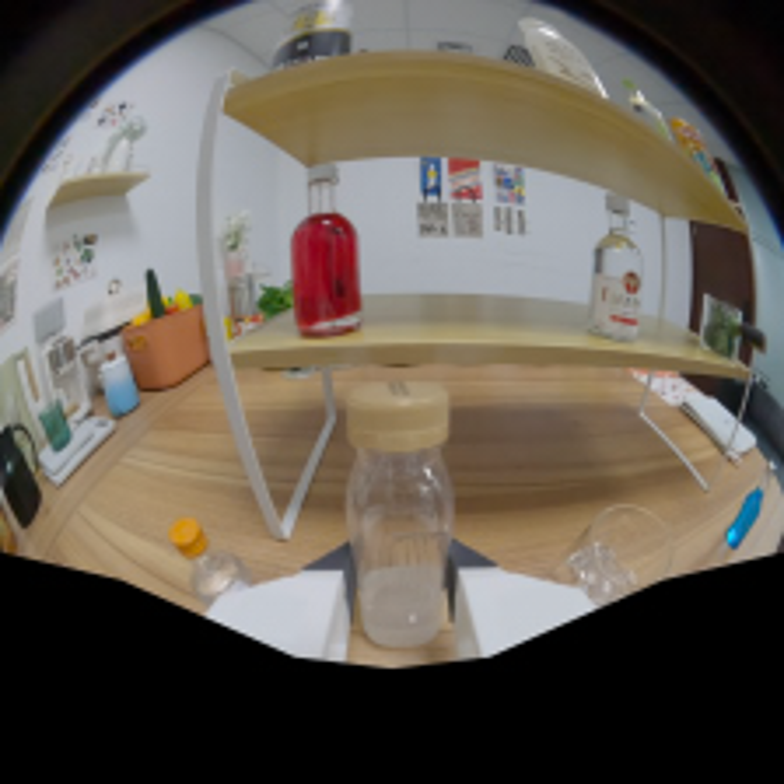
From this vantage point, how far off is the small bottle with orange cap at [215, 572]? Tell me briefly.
116 mm or so.
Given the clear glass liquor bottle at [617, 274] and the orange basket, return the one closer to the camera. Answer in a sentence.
Pretty sure it's the clear glass liquor bottle.
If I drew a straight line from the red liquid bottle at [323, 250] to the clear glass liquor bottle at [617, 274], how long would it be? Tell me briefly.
About 170 mm, straight-line.
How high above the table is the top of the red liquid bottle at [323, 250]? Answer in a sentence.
It reaches 251 mm.
